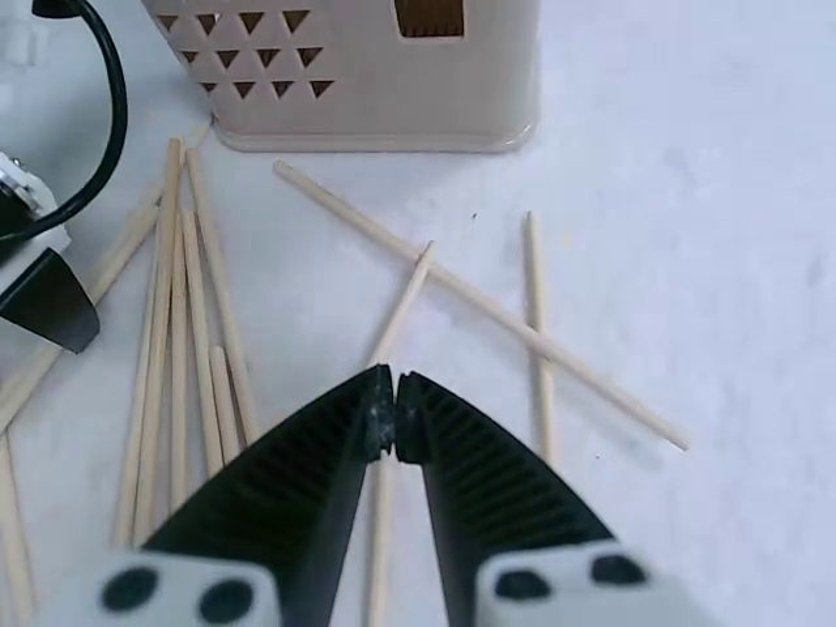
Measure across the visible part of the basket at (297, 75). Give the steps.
Actual size ~ 13.8 cm
Edge pixels: (191, 75), (538, 75)
Size in pixels = 538 - 191 = 347 px
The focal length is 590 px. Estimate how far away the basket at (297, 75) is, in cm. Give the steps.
Distance from the camera = focal length * actual size / size in pixels = 590 * 13.8 / 347 = 23.5 cm
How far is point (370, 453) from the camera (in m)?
0.120
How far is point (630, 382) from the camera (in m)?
0.205
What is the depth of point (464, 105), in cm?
23.4
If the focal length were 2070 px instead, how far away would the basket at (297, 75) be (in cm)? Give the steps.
Distance from the camera = focal length * actual size / size in pixels = 2070 * 13.8 / 347 = 82.3 cm
